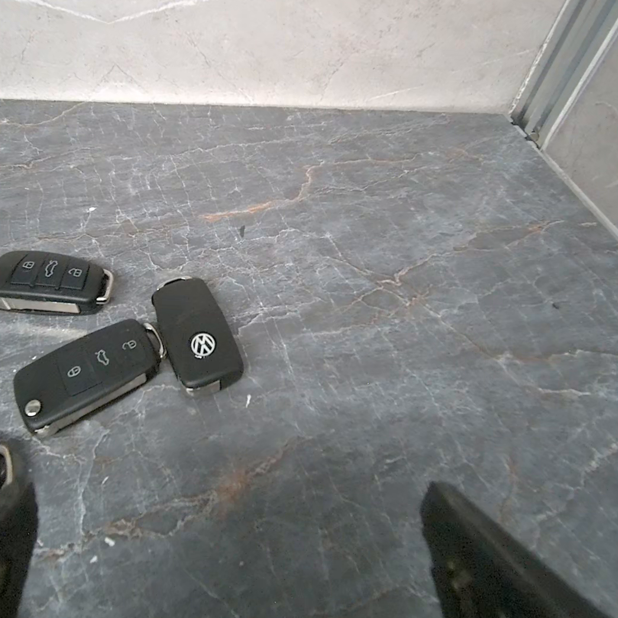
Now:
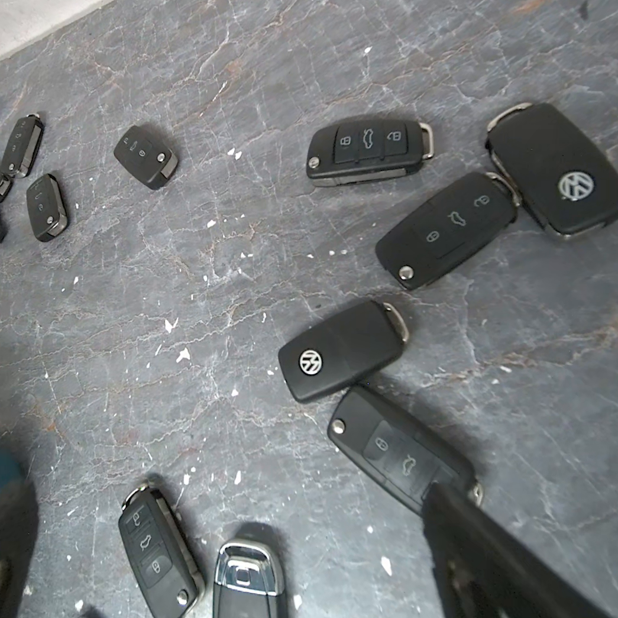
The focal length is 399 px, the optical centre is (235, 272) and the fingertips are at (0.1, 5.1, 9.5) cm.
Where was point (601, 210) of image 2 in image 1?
[217, 369]
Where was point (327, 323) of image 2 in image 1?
out of view
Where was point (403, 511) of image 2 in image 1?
out of view
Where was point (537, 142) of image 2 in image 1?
[183, 304]
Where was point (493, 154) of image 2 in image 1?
[155, 310]
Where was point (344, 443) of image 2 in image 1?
out of view
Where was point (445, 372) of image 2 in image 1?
[43, 546]
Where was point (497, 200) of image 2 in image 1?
[143, 346]
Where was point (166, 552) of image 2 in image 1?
out of view
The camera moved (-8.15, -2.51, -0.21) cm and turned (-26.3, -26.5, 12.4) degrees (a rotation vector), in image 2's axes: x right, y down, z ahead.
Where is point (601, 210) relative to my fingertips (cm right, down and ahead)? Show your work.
Same point in image 1: (217, 369)
Lens distortion: small
Corrected for the turn = (217, 369) rotated by (26.3, 26.5, -12.4) degrees = (416, 160)
Disparity in x = 416 - 601 = -185 px
Pixels from centre = 416 - 235 = 181 px
Depth = (focal length * move right - pixels from centre * move ahead) / disparity = (399 * (-8.15) - 181 * (-0.21)) / (-185) = (-3251.85 - (-38.01)) / (-185) = -3213.84 / (-185) = 17.4 cm
Right of the camera ~ 16.1 cm
Down from the camera ~ -2.5 cm
Offset = (right, down, depth) - fingertips = (16.1, -2.5, 17.4) - (0.1, 5.1, 9.5) = (16.0, -7.6, 7.9) cm
If I closed now, would that point be between the fingertips? no
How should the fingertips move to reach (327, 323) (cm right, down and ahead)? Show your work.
Same point in image 1: out of view, so can't triangulate
Depth ~ 21.8 cm
Right of the camera ~ 5.1 cm
Down from the camera ~ 2.6 cm
Offset = (right, down, depth) - fingertips = (5.1, 2.6, 21.8) - (0.1, 5.1, 9.5) = (5.0, -2.5, 12.3) cm
If I closed now, would that point be between the fingertips? no
